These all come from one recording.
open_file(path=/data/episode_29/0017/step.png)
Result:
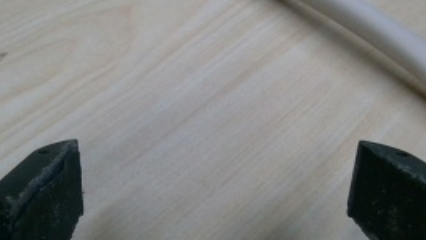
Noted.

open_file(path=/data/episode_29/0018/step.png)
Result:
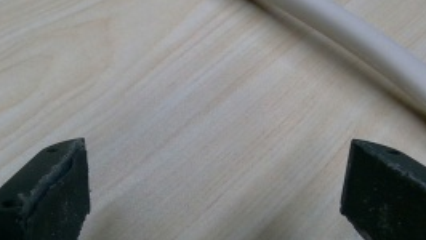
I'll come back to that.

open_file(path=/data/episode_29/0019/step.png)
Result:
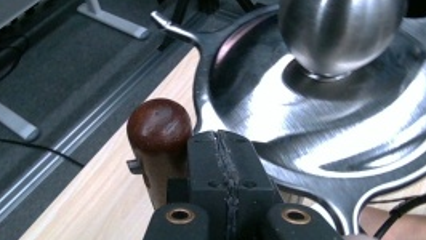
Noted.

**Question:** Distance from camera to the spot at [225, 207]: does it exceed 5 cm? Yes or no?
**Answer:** Yes.

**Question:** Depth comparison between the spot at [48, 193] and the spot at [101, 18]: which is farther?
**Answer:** The spot at [101, 18].

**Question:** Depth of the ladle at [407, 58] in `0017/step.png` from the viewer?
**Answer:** 15.0 cm.

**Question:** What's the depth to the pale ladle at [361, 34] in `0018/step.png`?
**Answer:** 14.9 cm.

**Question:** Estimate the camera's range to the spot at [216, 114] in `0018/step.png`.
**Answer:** 13.7 cm.

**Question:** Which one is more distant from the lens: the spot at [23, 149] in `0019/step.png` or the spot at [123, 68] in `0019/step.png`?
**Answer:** The spot at [123, 68] in `0019/step.png`.

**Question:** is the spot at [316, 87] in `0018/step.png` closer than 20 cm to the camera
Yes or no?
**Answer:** Yes.

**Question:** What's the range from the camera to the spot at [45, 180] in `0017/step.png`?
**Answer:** 7.1 cm.

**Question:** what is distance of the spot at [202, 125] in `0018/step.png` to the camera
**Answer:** 13.4 cm.

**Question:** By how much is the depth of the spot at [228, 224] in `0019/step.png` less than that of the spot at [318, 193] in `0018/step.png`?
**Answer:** 4.5 cm.

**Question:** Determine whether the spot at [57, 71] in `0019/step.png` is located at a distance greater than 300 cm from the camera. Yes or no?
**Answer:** No.

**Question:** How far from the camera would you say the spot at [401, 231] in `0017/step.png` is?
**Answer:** 8.1 cm.

